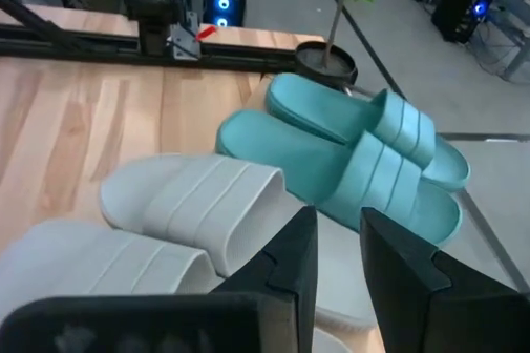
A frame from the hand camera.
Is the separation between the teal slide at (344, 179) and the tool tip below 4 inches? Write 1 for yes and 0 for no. 0
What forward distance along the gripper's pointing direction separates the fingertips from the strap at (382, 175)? 200 millimetres
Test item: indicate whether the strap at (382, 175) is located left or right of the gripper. right
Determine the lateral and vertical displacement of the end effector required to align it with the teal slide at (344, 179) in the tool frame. right 17 millimetres / down 69 millimetres
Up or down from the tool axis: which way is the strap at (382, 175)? down
